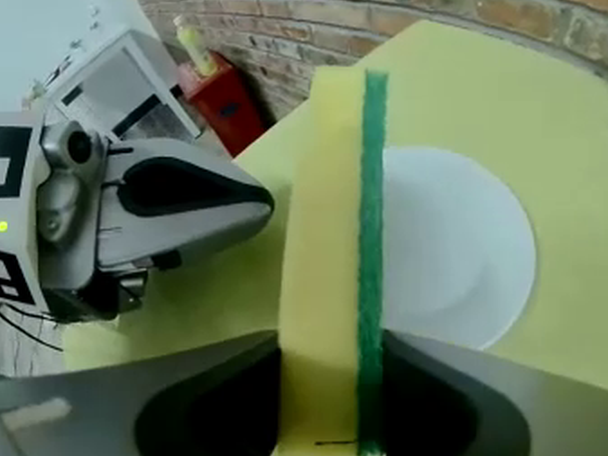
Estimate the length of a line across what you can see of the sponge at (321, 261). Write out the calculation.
True size ≈ 3.5 cm
Endpoints: (285, 261), (382, 262)
Apparent size = √((382 - 285)² + (262 - 261)²) = 97 px
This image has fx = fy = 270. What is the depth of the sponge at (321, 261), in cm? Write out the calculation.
Distance = focal length × true size / apparent size = 270 × 3.5 / 97 = 9.7 cm
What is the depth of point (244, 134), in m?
1.07
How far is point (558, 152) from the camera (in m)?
0.19
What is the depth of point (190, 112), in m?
1.68
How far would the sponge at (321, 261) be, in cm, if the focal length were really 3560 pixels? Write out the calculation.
Distance = focal length × true size / apparent size = 3560 × 3.5 / 97 = 128.5 cm
